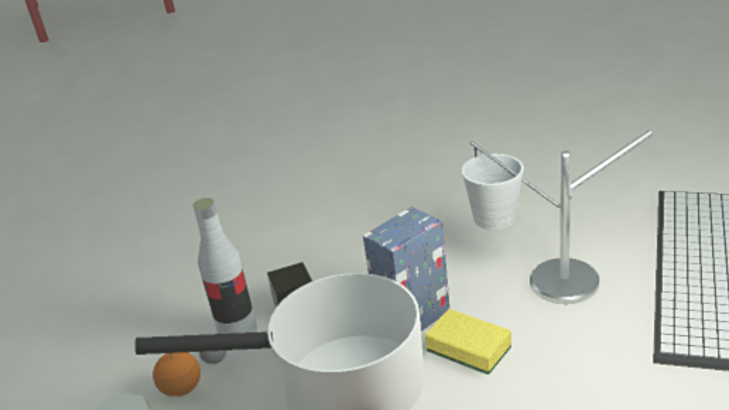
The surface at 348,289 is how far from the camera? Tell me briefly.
Looks like 121 cm.
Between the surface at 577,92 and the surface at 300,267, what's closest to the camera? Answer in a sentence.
The surface at 300,267 sits closer.
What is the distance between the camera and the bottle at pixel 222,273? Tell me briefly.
Somewhere near 121 cm.
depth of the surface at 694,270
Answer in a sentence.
It's 126 cm away.
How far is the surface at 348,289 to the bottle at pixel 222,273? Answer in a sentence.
That's roughly 18 cm.
